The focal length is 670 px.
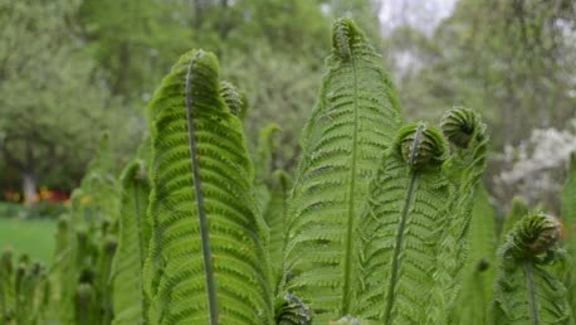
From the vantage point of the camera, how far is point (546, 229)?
673mm

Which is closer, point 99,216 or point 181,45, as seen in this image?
point 99,216

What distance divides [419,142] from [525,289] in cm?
22

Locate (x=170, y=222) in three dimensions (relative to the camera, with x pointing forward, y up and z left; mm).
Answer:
(526, -47, 92)

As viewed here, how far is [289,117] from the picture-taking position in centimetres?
1973

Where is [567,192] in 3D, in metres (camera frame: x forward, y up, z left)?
(1.72, -0.07, -0.70)

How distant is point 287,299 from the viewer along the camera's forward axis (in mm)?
595

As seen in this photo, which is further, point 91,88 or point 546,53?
point 91,88

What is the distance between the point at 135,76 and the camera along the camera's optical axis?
30.5m

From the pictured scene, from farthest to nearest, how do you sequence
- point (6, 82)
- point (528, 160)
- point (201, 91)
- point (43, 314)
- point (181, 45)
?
1. point (181, 45)
2. point (6, 82)
3. point (528, 160)
4. point (43, 314)
5. point (201, 91)

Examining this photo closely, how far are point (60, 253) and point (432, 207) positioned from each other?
1396 mm

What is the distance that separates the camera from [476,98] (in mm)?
27394

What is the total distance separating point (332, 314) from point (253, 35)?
28907mm

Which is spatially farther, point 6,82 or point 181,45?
point 181,45

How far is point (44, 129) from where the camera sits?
2539 cm

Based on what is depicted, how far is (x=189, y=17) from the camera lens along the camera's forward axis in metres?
29.7

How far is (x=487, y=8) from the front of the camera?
29.7 feet

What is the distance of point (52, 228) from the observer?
17.9 metres

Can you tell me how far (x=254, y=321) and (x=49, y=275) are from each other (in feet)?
4.76

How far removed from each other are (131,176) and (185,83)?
0.56m

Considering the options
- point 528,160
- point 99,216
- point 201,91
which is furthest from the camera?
point 528,160

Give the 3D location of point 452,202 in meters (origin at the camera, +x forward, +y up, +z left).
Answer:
(0.69, -0.04, -0.17)

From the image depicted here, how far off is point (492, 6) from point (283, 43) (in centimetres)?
2050
